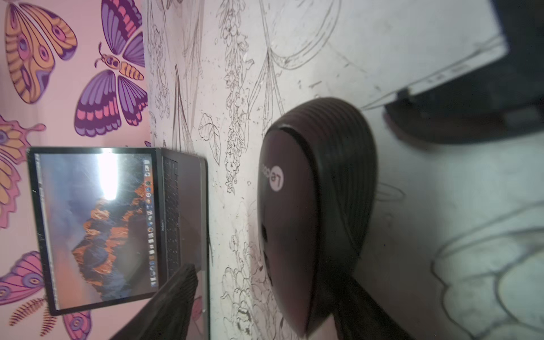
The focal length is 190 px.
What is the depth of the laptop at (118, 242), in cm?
36.4
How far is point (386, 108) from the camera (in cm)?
7.5
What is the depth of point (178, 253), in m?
0.31
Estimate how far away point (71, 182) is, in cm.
33.8
